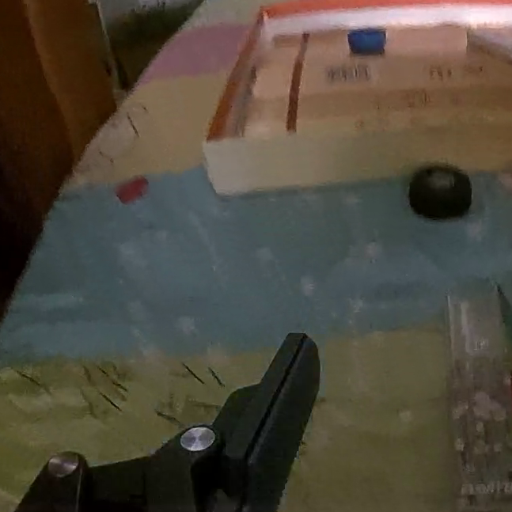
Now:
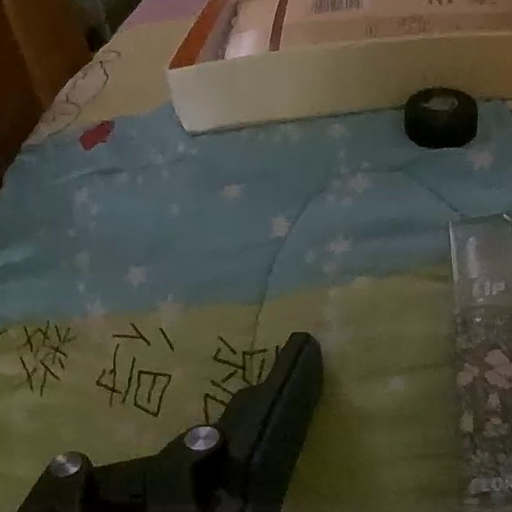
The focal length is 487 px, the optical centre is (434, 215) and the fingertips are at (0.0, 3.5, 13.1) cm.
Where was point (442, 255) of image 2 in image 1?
[441, 314]
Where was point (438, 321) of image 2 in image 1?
[437, 366]
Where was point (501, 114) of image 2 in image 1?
[492, 187]
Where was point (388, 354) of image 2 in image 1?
[399, 391]
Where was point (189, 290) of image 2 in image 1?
[234, 338]
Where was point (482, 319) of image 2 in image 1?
[471, 366]
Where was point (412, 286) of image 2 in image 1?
[416, 338]
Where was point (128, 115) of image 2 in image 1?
[161, 174]
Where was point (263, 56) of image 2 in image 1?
[287, 133]
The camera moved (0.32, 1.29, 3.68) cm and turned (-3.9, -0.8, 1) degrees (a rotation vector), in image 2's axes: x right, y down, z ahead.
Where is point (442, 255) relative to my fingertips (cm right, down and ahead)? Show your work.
In image 1: (441, 314)
Lens distortion: small
Without the rotation = (441, 314) rotated by (3.9, 0.8, -1) degrees = (449, 280)
Parallax in y = 280 - 255 = 25 px
Pixels from centre = 280 - 215 = 65 px
Depth = (focal length * move down - pixels from centre * move ahead) / parallax = (487 * 1.29 - 65 * 3.68) / 25 = (628.23 - 239.2) / 25 = 389.03 / 25 = 15.6 cm
Right of the camera = (x - centre x) * depth / focal length = (442 - 434) * 15.6 / 487 = 0.3 cm
Down from the camera = (y - centre y) * depth / focal length = (255 - 215) * 15.6 / 487 = 1.3 cm
From the fingertips = (right, down, depth) - fingertips = (0.3, 1.3, 15.6) - (0.0, 3.5, 13.1) = (0.3, -2.2, 2.5) cm
Between the fingers? no
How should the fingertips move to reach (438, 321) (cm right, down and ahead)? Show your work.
In image 1: (437, 366)
Lens distortion: too large to triangulate
Depth by eye ~ 13.3 cm
Right of the camera = (x - centre x) * depth / focal length = (438 - 434) * 13.3 / 487 = 0.1 cm
Down from the camera = (y - centre y) * depth / focal length = (321 - 215) * 13.3 / 487 = 2.9 cm
From the fingertips = (right, down, depth) - fingertips = (0.1, 2.9, 13.3) - (0.0, 3.5, 13.1) = (0.1, -0.6, 0.2) cm
Between the fingers? yes
